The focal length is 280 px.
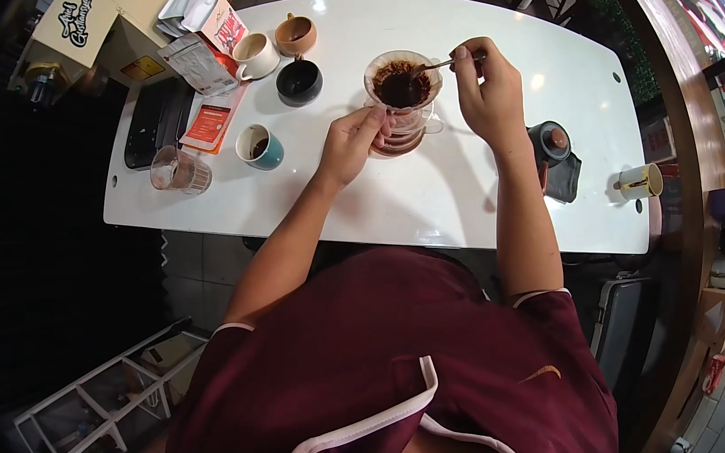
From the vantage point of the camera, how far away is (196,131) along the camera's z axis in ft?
1.64

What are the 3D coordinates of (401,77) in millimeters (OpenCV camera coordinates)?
(52, -206, 339)

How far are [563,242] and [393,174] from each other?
407 millimetres

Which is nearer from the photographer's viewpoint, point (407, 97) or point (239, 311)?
point (239, 311)

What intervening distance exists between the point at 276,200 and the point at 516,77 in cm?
42.5

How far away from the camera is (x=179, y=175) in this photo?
1.361 ft

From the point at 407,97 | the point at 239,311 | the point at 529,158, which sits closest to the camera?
the point at 529,158

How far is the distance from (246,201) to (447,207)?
14.50 inches

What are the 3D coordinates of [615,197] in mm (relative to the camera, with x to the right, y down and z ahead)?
(576, -71, 427)

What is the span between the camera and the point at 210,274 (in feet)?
5.03

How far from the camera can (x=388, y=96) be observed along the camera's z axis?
34.3 centimetres

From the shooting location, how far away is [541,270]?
28.6 cm

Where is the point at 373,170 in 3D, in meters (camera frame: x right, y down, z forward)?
(0.019, -0.097, 0.471)

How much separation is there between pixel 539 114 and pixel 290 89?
186.6cm

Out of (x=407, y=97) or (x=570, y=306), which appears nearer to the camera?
(x=570, y=306)

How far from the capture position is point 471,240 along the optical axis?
45.8cm

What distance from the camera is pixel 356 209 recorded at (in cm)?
47.1

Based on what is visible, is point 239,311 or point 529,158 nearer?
point 529,158

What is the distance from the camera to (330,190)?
0.34 m

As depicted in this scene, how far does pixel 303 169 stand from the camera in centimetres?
48.3

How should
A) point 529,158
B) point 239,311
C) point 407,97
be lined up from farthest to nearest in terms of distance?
point 407,97, point 239,311, point 529,158

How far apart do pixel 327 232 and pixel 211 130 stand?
0.34 m

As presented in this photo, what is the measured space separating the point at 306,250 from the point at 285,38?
0.45 meters
